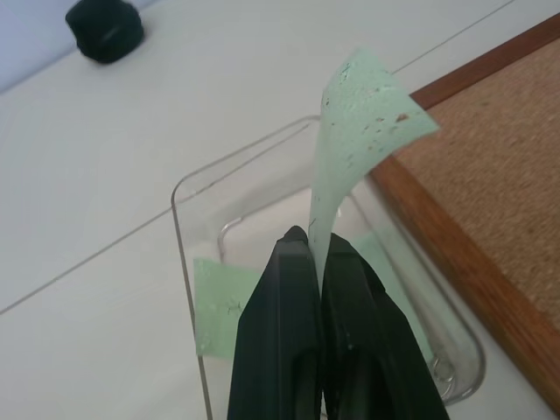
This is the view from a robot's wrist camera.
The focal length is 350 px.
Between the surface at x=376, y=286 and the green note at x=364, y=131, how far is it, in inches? ~1.3 inches.
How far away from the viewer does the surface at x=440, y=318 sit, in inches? ~6.7 inches.
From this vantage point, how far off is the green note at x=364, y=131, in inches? ~2.8 inches.
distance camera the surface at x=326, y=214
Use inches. ~2.9 inches.
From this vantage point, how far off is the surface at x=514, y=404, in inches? ~5.6 inches.
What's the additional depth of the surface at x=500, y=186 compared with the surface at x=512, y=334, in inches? ~1.6 inches.
